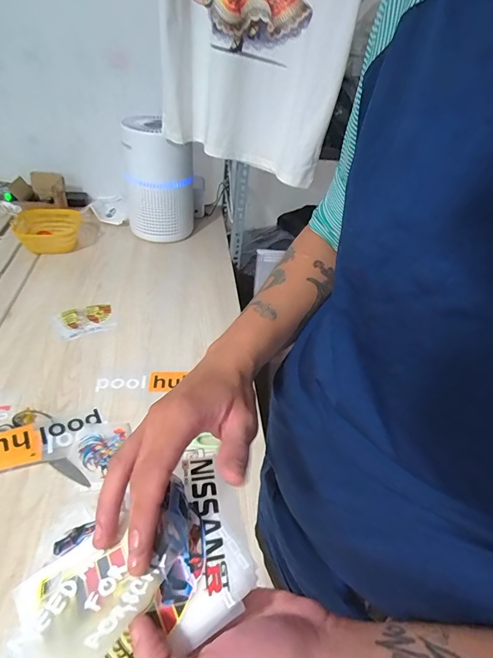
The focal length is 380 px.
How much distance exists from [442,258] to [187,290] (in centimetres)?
83.0

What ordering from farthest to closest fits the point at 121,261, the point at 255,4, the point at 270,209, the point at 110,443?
the point at 270,209 > the point at 121,261 > the point at 255,4 > the point at 110,443

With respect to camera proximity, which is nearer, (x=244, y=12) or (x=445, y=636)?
(x=445, y=636)

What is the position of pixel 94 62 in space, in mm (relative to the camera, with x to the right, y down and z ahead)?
(-410, -716, 1011)

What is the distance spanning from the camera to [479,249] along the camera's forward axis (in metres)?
0.171

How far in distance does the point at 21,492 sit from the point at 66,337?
0.340 metres

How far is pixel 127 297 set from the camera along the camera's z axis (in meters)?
0.918

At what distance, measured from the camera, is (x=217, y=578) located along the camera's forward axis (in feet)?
0.735

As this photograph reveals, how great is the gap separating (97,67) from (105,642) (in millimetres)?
1269

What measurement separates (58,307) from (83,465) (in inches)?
16.73

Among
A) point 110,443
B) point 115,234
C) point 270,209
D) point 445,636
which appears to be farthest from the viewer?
point 270,209

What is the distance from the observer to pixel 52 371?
0.721 meters

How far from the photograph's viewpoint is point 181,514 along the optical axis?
25.3cm

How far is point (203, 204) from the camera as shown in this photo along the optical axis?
1.278 meters

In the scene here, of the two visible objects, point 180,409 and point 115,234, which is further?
point 115,234

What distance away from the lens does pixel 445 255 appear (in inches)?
7.28

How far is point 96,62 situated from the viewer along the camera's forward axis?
3.320 feet

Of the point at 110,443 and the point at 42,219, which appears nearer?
the point at 110,443

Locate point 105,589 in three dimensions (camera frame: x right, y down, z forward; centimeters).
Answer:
(-8.3, 15.3, 22.0)

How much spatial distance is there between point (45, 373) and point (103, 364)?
0.340 feet

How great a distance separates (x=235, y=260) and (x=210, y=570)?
0.950 meters

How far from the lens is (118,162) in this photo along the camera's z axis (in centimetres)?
137.2

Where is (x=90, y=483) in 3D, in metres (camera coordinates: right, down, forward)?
(-0.236, 0.234, 0.569)
